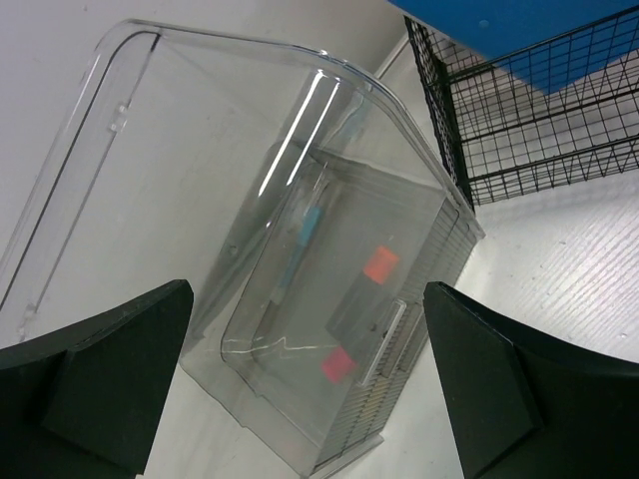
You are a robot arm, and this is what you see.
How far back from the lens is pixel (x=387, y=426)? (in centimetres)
It's roughly 42.4 cm from the lens.
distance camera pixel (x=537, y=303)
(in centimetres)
I'd say 37.6 cm.
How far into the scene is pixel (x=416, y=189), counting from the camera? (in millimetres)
Looks like 294 mm.
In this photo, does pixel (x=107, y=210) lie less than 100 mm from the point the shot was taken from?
no
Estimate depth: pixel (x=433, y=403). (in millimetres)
Around 405 mm.
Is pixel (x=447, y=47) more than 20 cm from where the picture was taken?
yes
